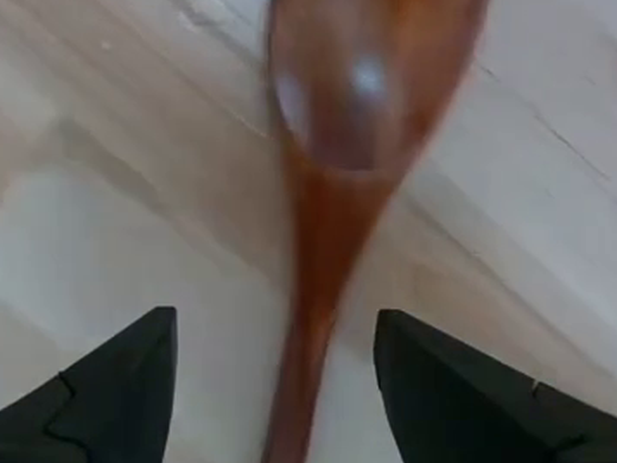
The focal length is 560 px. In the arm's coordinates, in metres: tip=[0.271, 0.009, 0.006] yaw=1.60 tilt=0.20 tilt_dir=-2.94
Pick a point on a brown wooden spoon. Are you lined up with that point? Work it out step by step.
Brown wooden spoon: at (372, 44)
Where the gripper would land: (275, 302)
Offset right in the image ≈ 0.019 m
Offset up in the image ≈ 0.055 m
Image right, in the arm's axes = (cos(yaw), sin(yaw)) = (cos(1.60), sin(1.60)) = (-0.029, 1.000)
Image up, in the arm's axes = (-sin(yaw), cos(yaw)) = (-1.000, -0.029)
Move = offset right × image right + offset up × image up = 0.019 × (-0.029, 1.000) + 0.055 × (-1.000, -0.029) = (-0.056, 0.017) m
Goal = tip + move = (0.271, 0.009) + (-0.056, 0.017) = (0.215, 0.026) m
Distance to move = √((-0.056)² + 0.017²) = 0.059 m
Lined up (within 0.02 m)? 0.059 ≥ 0.02, so no
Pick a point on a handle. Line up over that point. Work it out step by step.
Handle: at (291, 398)
Where the gripper would land: (275, 302)
Offset right in the image ≈ 0.004 m
Offset up in the image ≈ -0.023 m
Image right, in the arm's axes = (cos(yaw), sin(yaw)) = (cos(1.60), sin(1.60)) = (-0.029, 1.000)
Image up, in the arm's axes = (-sin(yaw), cos(yaw)) = (-1.000, -0.029)
Move = offset right × image right + offset up × image up = 0.004 × (-0.029, 1.000) + (-0.023) × (-1.000, -0.029) = (0.023, 0.005) m
Goal = tip + move = (0.271, 0.009) + (0.023, 0.005) = (0.294, 0.014) m
Distance to move = √(0.023² + 0.005²) = 0.024 m
Lined up to begin with (within 0.02 m)? 0.024 ≥ 0.02, so no
